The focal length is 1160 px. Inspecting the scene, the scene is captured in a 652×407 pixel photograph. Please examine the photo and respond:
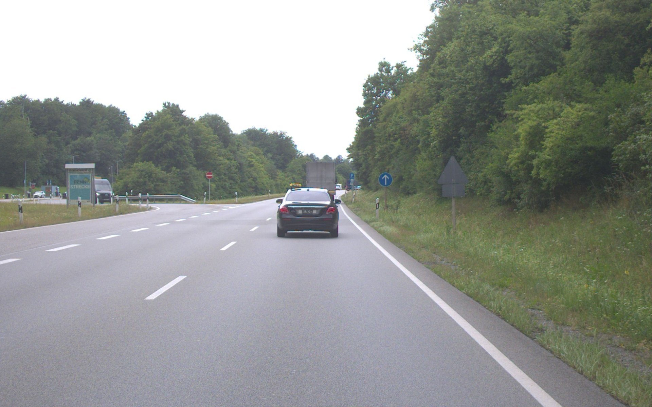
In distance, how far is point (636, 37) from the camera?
3127 cm

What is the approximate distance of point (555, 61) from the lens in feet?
130

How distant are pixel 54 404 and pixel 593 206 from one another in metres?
23.7

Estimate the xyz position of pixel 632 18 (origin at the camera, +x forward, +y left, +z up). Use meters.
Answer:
(31.36, -8.33, 4.85)

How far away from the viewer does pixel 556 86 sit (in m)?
35.5

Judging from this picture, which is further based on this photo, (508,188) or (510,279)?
(508,188)

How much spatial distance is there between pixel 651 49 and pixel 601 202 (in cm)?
489

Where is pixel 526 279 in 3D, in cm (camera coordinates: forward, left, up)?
(1922, -334, -132)

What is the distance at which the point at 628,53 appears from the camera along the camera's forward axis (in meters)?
32.2

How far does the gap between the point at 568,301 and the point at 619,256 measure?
637 centimetres

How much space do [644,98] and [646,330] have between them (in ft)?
51.7

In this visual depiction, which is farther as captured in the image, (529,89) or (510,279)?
(529,89)

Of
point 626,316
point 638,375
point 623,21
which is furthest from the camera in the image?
point 623,21

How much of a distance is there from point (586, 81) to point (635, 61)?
2.09m

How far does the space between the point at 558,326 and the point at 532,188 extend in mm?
24238

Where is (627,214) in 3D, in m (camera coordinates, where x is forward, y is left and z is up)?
(25.25, -6.60, -0.32)

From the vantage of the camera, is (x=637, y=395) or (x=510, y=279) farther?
(x=510, y=279)

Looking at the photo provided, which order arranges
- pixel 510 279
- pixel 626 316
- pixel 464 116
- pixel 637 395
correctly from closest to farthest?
pixel 637 395
pixel 626 316
pixel 510 279
pixel 464 116

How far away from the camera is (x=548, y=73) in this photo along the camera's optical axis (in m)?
39.6

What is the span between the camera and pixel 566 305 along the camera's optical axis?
1492cm

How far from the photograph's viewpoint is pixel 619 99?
28301 millimetres

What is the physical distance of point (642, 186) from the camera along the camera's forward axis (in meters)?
26.4

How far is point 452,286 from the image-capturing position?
58.8ft
